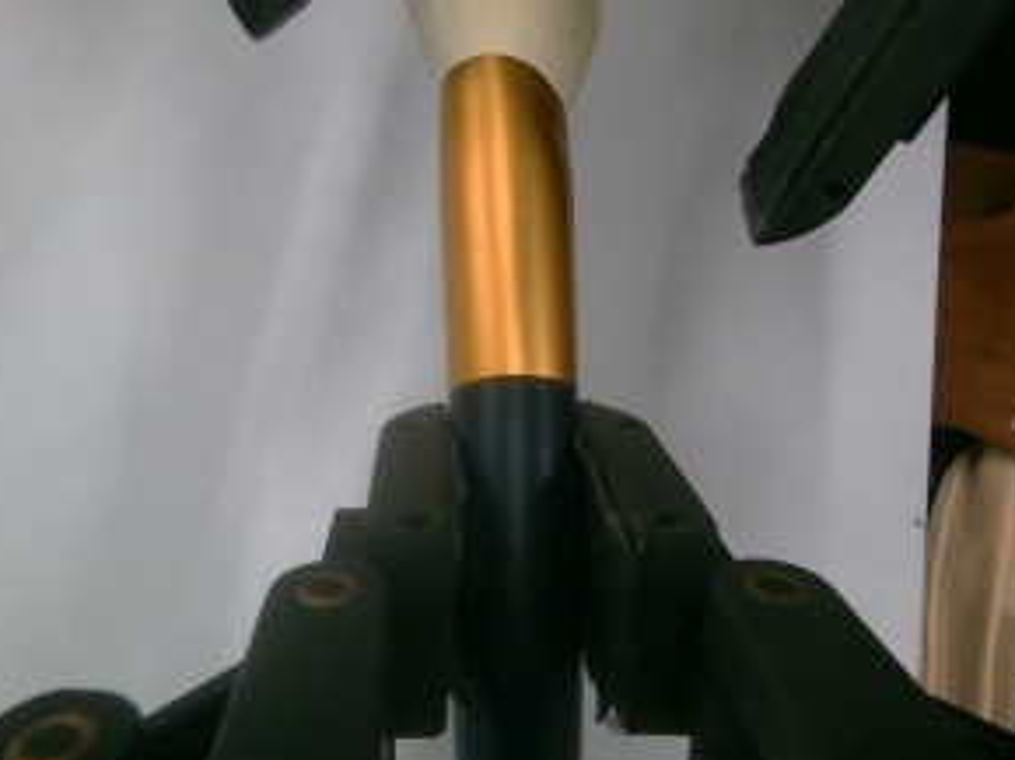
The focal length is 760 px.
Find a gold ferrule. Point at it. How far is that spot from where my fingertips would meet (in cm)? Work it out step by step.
Where the fingertips would meet: pixel (503, 471), depth ≈ 11.4 cm
Gold ferrule: pixel (505, 173), depth ≈ 8.8 cm
Forward = object depth - fingertip depth = 8.8 - 11.4 = -2.6 cm
Right of the fingertips ≈ -0.2 cm
Down from the fingertips ≈ -3.6 cm
Straight-line distance = √(forward² + right² + down²) = √((-2.6)² + (-0.2)² + (-3.6)²) = 4.4 cm
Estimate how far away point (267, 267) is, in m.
0.179
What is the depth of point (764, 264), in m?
0.211
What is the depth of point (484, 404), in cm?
8.4
